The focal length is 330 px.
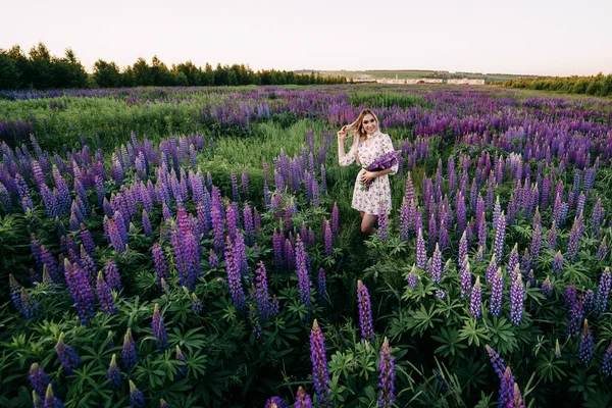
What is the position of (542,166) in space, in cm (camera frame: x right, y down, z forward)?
(412, -65, 582)

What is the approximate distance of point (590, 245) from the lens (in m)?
3.37

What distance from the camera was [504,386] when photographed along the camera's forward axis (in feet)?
5.70

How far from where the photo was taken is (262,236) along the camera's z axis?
3.67 meters

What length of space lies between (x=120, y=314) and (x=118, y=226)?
3.74 feet

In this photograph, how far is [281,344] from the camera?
264 centimetres

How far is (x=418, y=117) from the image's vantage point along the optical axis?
1015 cm

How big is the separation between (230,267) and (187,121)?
8.21m

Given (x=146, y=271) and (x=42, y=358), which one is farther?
(x=146, y=271)

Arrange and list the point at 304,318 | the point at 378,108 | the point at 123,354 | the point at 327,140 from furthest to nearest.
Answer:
the point at 378,108 → the point at 327,140 → the point at 304,318 → the point at 123,354

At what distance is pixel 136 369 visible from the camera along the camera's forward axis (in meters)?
2.05

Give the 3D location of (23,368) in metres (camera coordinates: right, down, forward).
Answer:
(-1.71, 1.00, 2.02)

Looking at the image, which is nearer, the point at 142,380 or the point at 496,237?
the point at 142,380

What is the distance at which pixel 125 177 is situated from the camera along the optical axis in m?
5.03

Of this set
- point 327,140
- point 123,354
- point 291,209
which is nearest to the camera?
point 123,354

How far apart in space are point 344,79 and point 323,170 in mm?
73743

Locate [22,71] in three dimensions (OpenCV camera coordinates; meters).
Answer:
(-26.29, -12.27, 31.00)

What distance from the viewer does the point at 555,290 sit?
9.19ft

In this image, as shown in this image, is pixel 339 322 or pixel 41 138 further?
pixel 41 138

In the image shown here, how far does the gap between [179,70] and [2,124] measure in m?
47.7

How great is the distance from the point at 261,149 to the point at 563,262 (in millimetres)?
5623

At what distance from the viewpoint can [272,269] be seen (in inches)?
137

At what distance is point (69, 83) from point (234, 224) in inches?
1581
